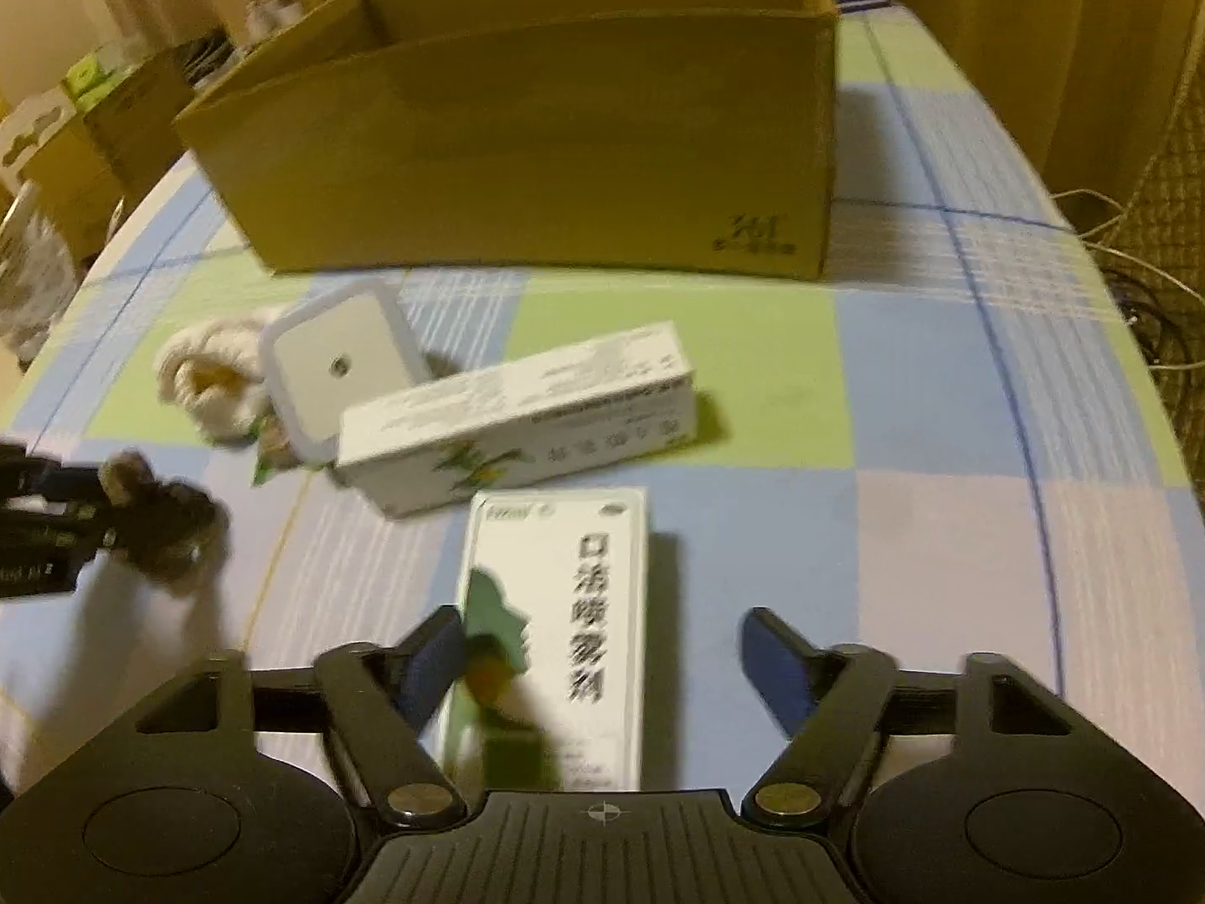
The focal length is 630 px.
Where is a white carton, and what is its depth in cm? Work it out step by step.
Position in the image: (615, 397)
Edges: (339, 470), (692, 377)
Apparent size = √((692 - 339)² + (470 - 377)²) = 365 px
Real size ≈ 12.6 cm
Distance from the camera = focal length · real size / apparent size = 630 · 12.6 / 365 = 21.7 cm
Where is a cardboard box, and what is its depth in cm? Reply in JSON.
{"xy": [611, 98], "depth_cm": 21.0}
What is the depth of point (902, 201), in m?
0.297
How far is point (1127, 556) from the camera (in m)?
0.173
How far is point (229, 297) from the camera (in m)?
0.351
